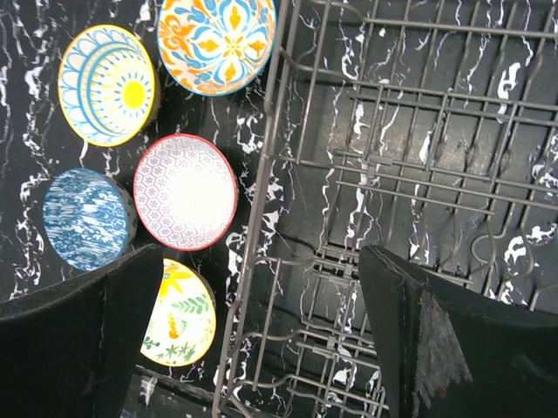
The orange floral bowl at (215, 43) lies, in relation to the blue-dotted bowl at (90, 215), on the right side of it in the image.
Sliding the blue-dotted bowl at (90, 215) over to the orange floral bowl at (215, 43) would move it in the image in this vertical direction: up.
